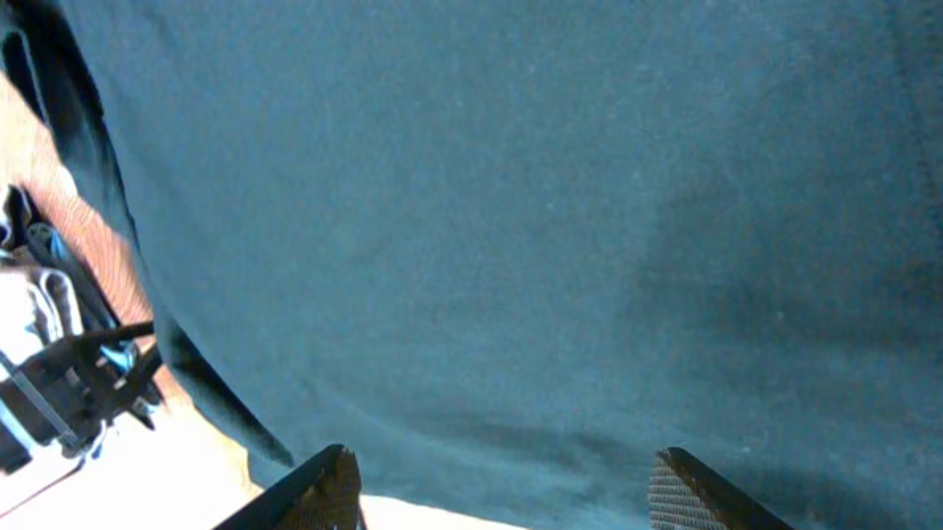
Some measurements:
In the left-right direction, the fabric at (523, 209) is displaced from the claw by 0.007 m right.
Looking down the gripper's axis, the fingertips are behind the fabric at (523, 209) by 0.116 m.
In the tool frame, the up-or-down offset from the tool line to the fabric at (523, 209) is 0.016 m up.
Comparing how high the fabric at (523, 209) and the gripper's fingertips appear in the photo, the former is higher.
